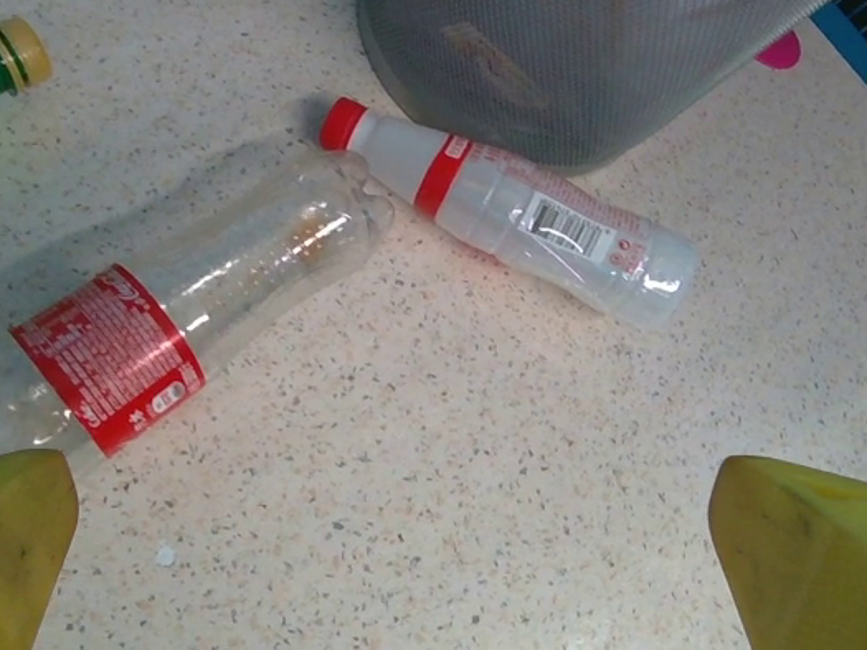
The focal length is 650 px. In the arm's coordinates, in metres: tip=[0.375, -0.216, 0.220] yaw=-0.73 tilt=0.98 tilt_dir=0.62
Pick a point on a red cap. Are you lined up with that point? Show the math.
Red cap: at (342, 124)
Going straight down, the gripper lands at: (238, 547)
Offset right in the picture ≈ 0.028 m
Offset up in the picture ≈ 0.204 m
Picture right, in the arm's axes = (cos(yaw), sin(yaw)) = (cos(-0.73), sin(-0.73)) = (0.745, -0.667)
Picture up, in the arm's axes = (-sin(yaw), cos(yaw)) = (0.667, 0.745)
Move = offset right · picture right + offset up · picture up = 0.028 · (0.745, -0.667) + 0.204 · (0.667, 0.745) = (0.157, 0.133) m
Goal = tip + move = (0.375, -0.216) + (0.157, 0.133) = (0.532, -0.083) m
Length of the move = √(0.157² + 0.133²) = 0.206 m
Lined up (within 0.02 m)? 0.206 ≥ 0.02, so no
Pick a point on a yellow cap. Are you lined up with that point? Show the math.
Yellow cap: at (23, 51)
Going straight down, the gripper lands at: (238, 547)
Offset right in the picture ≈ -0.122 m
Offset up in the picture ≈ 0.197 m
Picture right, in the arm's axes = (cos(yaw), sin(yaw)) = (cos(-0.73), sin(-0.73)) = (0.745, -0.667)
Picture up, in the arm's axes = (-sin(yaw), cos(yaw)) = (0.667, 0.745)
Move = offset right · picture right + offset up · picture up = -0.122 · (0.745, -0.667) + 0.197 · (0.667, 0.745) = (0.041, 0.228) m
Goal = tip + move = (0.375, -0.216) + (0.041, 0.228) = (0.416, 0.012) m
Length of the move = √(0.041² + 0.228²) = 0.232 m
Lined up (within 0.02 m)? 0.232 ≥ 0.02, so no
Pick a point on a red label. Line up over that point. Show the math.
Red label: at (118, 357)
Going straight down, the gripper lands at: (238, 547)
Offset right in the picture ≈ -0.055 m
Offset up in the picture ≈ 0.058 m
Picture right, in the arm's axes = (cos(yaw), sin(yaw)) = (cos(-0.73), sin(-0.73)) = (0.745, -0.667)
Picture up, in the arm's axes = (-sin(yaw), cos(yaw)) = (0.667, 0.745)
Move = offset right · picture right + offset up · picture up = -0.055 · (0.745, -0.667) + 0.058 · (0.667, 0.745) = (-0.002, 0.080) m
Goal = tip + move = (0.375, -0.216) + (-0.002, 0.080) = (0.373, -0.136) m
Length of the move = √((-0.002)² + 0.080²) = 0.080 m
Lined up already (within 0.02 m)? 0.080 ≥ 0.02, so no
